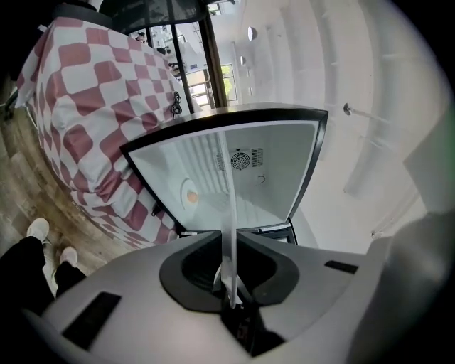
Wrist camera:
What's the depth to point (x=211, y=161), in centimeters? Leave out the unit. 44.6
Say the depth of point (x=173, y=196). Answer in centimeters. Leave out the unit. 35.4
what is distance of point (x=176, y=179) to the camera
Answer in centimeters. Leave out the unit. 37.4
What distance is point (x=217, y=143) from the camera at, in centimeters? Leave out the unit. 39.8
